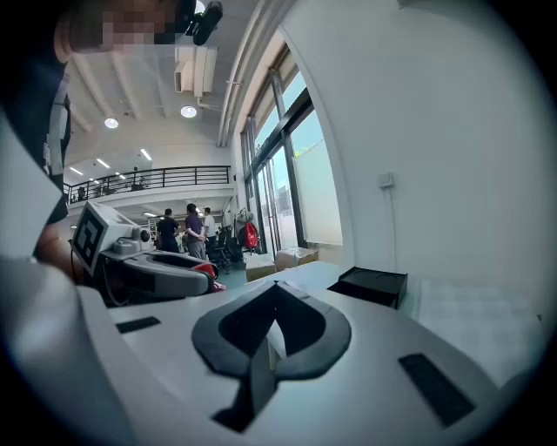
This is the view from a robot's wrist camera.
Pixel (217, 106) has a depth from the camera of 3334 mm.
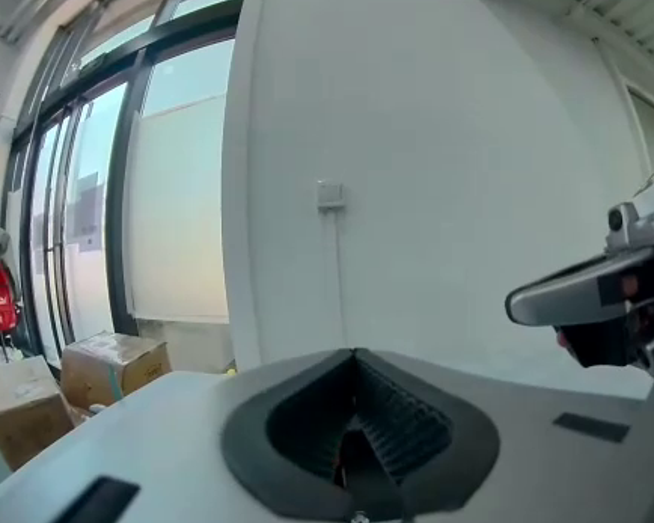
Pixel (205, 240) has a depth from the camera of 1125 mm.
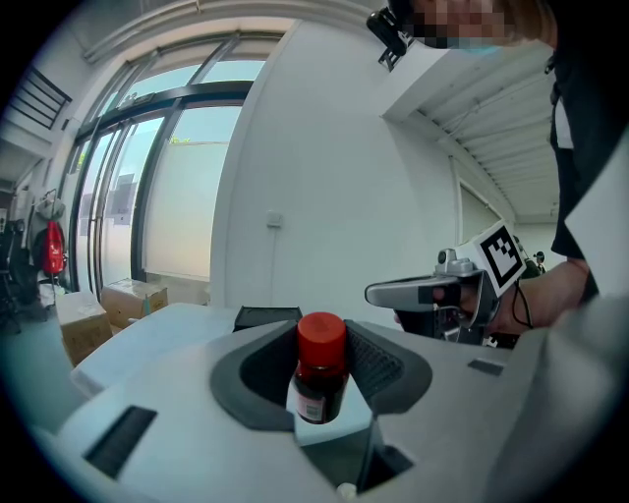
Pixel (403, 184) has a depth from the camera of 1131 mm.
